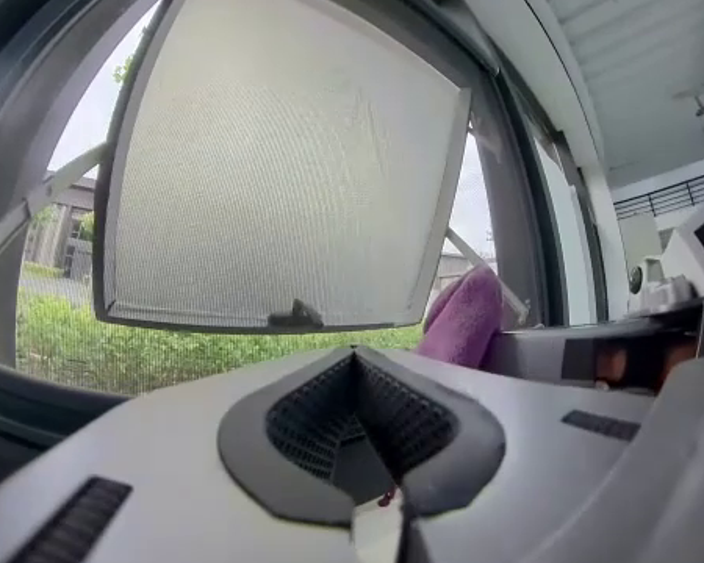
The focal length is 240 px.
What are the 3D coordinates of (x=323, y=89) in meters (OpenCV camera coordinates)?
(-0.061, -0.383, 0.376)

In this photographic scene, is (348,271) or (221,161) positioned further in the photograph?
(348,271)

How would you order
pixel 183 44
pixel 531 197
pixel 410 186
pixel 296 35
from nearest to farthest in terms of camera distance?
pixel 183 44, pixel 296 35, pixel 531 197, pixel 410 186

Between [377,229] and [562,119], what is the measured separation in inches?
83.67

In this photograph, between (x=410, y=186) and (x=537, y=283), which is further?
(x=410, y=186)

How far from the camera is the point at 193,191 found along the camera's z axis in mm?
346

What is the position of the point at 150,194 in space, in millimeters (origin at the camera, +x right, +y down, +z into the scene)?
(-346, -133, 313)

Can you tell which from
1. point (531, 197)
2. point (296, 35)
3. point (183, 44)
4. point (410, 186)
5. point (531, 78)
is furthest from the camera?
point (531, 78)

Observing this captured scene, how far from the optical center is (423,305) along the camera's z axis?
68.7 cm

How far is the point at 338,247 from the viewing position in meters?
0.516

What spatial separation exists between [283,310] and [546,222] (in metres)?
0.605

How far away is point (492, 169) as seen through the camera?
51.7 centimetres

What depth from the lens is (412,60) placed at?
1.388 ft

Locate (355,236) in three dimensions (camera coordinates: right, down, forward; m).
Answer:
(0.009, -0.101, 0.528)

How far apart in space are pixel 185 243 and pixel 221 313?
15.0 centimetres

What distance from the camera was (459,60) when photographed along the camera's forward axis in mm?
410

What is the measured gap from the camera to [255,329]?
47.4 centimetres

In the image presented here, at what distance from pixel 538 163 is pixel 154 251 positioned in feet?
2.768

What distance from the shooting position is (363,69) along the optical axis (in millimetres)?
390

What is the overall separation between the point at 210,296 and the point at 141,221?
0.605 feet

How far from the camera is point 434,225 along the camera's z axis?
63.5 centimetres

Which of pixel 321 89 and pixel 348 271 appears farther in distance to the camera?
pixel 348 271

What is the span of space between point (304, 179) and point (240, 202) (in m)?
0.133
